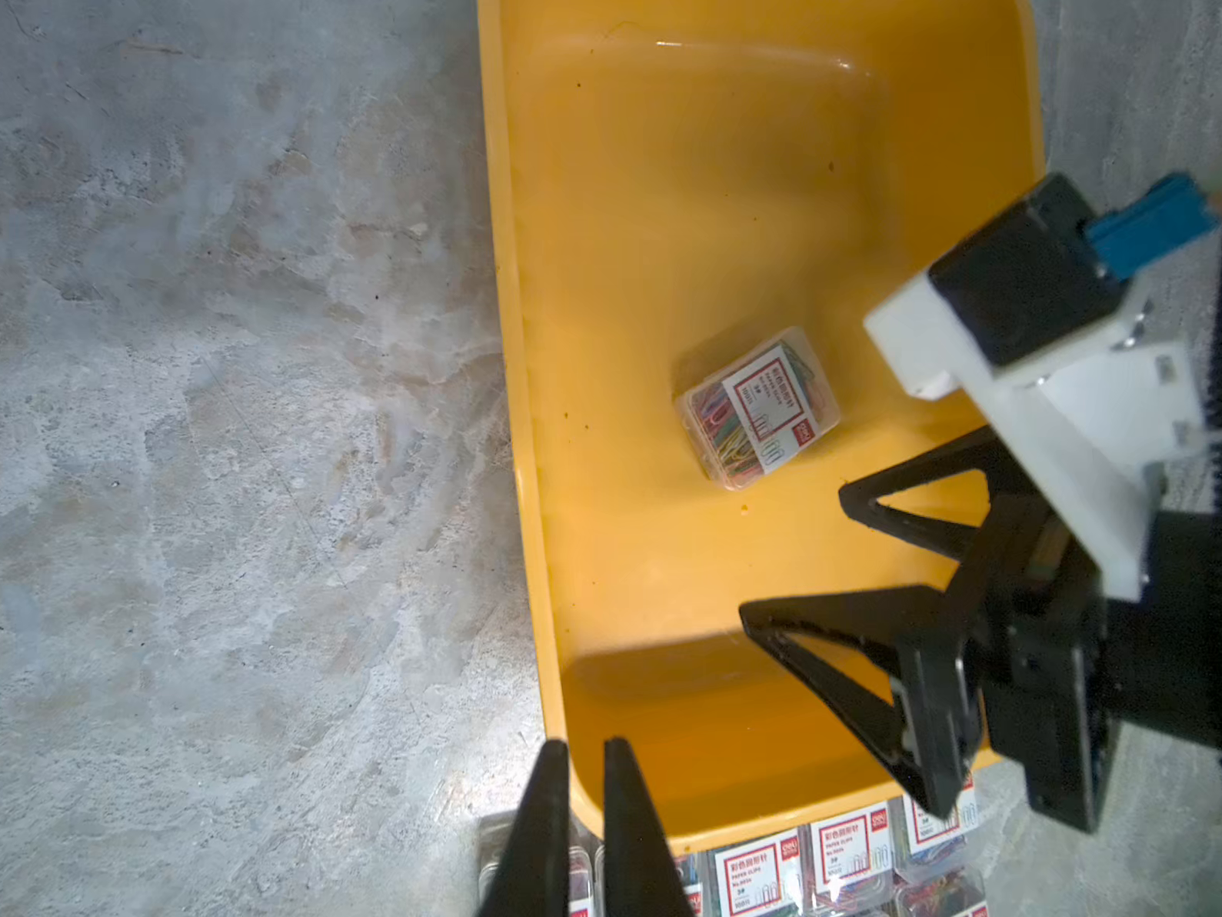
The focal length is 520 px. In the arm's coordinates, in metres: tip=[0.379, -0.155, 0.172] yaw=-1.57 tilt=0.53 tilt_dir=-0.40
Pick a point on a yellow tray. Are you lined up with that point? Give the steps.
Yellow tray: at (744, 155)
Going straight down, the gripper lands at: (527, 620)
Offset right in the image ≈ 0.122 m
Offset up in the image ≈ 0.206 m
Image right, in the arm's axes = (cos(yaw), sin(yaw)) = (cos(-1.57), sin(-1.57)) = (0.001, -1.000)
Image up, in the arm's axes = (-sin(yaw), cos(yaw)) = (1.000, 0.001)
Move = offset right × image right + offset up × image up = 0.122 × (0.001, -1.000) + 0.206 × (1.000, 0.001) = (0.206, -0.122) m
Target = tip + move = (0.379, -0.155) + (0.206, -0.122) = (0.585, -0.277) m
Length of the move = √(0.206² + (-0.122)²) = 0.239 m
Lined up (within 0.02 m)? 0.239 ≥ 0.02, so no
